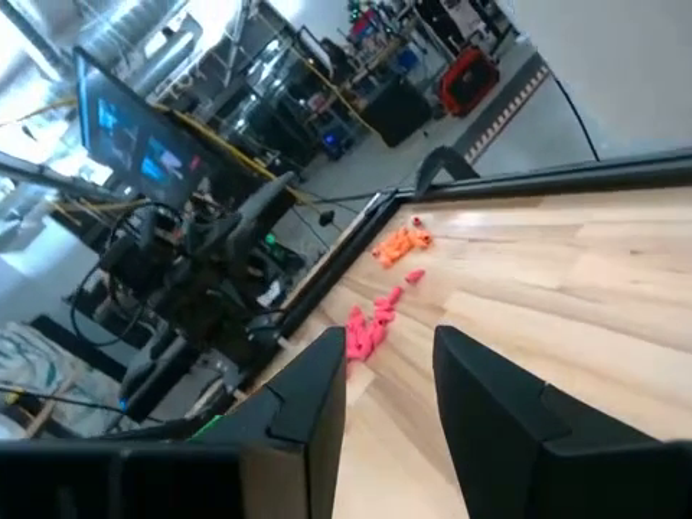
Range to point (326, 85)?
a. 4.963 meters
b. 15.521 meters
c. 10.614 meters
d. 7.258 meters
a.
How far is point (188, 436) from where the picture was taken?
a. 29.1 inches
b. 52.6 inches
a.
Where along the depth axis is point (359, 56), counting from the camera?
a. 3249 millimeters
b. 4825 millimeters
b.
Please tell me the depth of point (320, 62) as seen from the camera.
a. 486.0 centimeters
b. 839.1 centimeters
a.
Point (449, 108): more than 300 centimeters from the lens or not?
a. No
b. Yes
b.
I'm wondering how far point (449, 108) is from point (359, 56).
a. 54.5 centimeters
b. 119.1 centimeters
b.
